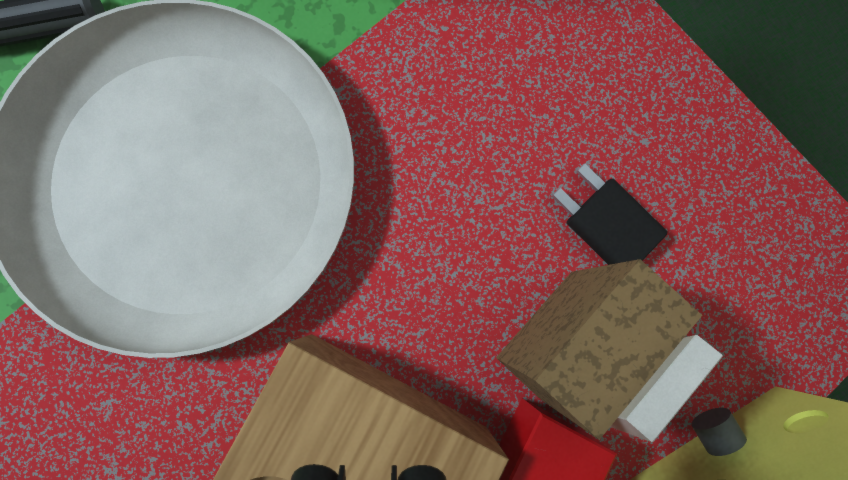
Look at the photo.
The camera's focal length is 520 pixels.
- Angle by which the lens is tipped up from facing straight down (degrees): 7°
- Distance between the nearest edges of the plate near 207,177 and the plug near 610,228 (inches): 4.7 inches
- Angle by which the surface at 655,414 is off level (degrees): 12°
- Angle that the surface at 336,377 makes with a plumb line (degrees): 90°
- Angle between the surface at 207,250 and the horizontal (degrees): 0°
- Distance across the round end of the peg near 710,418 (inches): 0.9 inches
